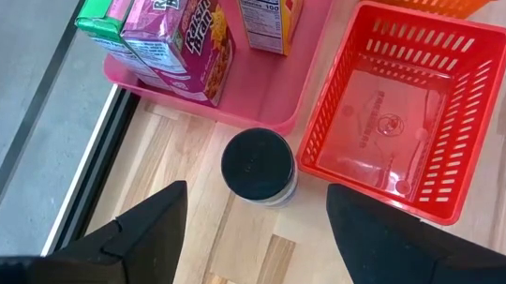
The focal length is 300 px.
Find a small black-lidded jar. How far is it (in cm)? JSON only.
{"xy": [258, 166], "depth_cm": 18.2}
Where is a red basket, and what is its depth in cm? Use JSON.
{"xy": [396, 129], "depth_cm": 27.2}
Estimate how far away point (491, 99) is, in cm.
21.1
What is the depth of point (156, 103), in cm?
33.6
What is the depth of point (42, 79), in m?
1.445
